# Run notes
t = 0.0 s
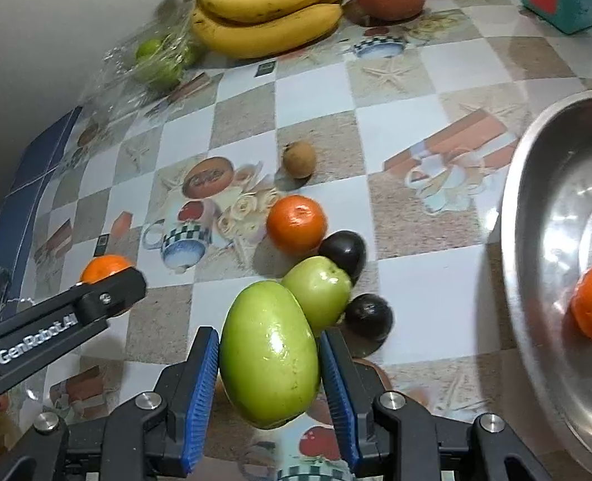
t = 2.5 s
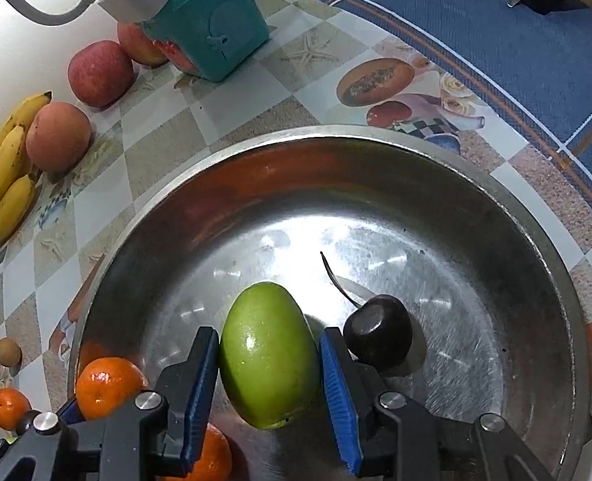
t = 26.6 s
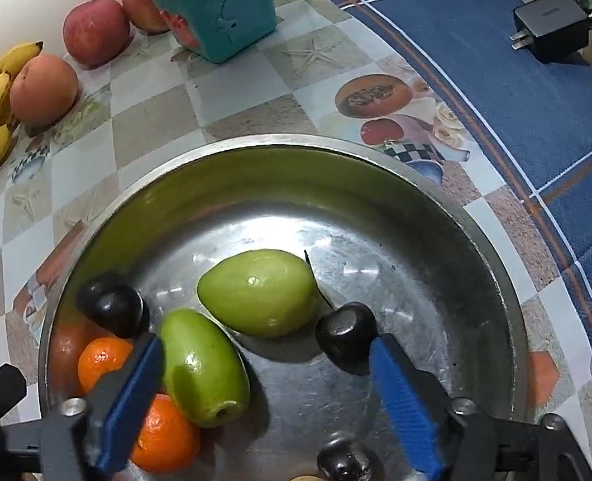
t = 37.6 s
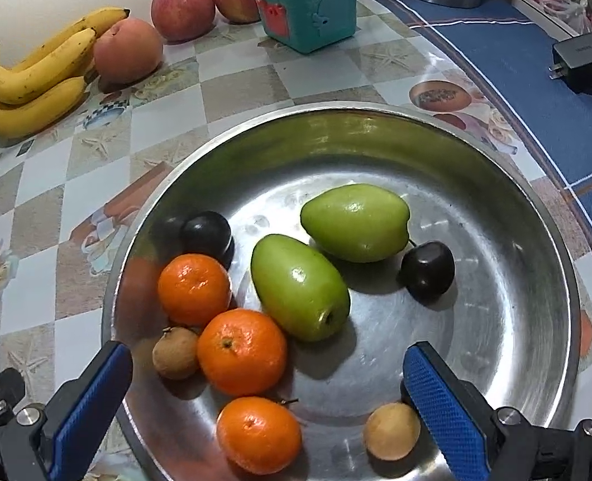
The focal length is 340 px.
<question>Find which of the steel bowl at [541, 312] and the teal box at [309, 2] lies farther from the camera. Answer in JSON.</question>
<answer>{"value": "teal box"}</answer>
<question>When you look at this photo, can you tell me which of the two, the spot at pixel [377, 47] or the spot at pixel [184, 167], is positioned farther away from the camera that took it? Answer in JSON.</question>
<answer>{"value": "spot at pixel [377, 47]"}</answer>
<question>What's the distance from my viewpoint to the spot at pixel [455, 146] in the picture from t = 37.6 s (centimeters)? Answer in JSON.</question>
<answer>{"value_cm": 17.6}</answer>
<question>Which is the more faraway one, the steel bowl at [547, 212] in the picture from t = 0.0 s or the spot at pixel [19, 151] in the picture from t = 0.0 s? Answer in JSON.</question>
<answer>{"value": "spot at pixel [19, 151] in the picture from t = 0.0 s"}</answer>
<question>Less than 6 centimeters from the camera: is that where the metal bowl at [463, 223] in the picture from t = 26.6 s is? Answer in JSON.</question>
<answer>{"value": false}</answer>
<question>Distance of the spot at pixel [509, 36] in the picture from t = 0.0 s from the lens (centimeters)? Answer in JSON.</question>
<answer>{"value_cm": 22.3}</answer>
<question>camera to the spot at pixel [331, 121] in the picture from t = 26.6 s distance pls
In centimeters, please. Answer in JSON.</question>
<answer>{"value_cm": 20.4}</answer>
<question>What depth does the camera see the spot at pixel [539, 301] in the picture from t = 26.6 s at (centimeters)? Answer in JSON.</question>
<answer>{"value_cm": 14.7}</answer>
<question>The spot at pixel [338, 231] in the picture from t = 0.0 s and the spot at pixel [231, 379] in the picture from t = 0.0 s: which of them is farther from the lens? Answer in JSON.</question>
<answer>{"value": "spot at pixel [338, 231] in the picture from t = 0.0 s"}</answer>
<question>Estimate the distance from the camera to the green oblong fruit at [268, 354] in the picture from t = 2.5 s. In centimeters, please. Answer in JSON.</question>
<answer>{"value_cm": 10.5}</answer>
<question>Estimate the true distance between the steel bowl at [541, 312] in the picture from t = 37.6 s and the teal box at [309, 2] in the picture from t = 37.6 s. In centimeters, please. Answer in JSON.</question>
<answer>{"value_cm": 27.0}</answer>
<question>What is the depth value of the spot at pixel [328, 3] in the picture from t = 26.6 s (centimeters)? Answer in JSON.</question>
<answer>{"value_cm": 26.0}</answer>
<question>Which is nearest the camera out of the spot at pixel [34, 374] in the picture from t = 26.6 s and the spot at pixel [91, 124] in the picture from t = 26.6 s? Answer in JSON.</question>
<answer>{"value": "spot at pixel [34, 374] in the picture from t = 26.6 s"}</answer>
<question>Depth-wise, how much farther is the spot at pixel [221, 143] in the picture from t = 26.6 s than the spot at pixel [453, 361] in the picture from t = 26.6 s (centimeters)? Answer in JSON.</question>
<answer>{"value_cm": 2.9}</answer>
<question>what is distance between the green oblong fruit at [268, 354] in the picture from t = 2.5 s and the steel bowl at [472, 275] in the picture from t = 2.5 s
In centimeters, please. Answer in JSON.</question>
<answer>{"value_cm": 8.9}</answer>
